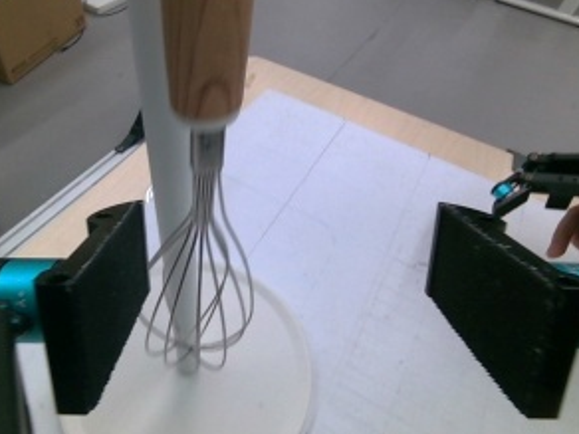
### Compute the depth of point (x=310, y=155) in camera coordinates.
The distance between the lens and point (x=310, y=155) is 56.5 centimetres.

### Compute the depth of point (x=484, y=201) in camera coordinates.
The distance between the lens and point (x=484, y=201) is 56.7 centimetres.

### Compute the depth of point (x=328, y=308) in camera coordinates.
The distance between the lens and point (x=328, y=308) is 42.6 centimetres.

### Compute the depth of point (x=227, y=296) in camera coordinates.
The distance between the lens and point (x=227, y=296) is 40.2 centimetres.

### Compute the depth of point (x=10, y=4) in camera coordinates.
The distance between the lens and point (x=10, y=4) is 136.1 centimetres.

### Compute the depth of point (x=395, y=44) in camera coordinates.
The distance between the lens and point (x=395, y=44) is 213.0 centimetres.

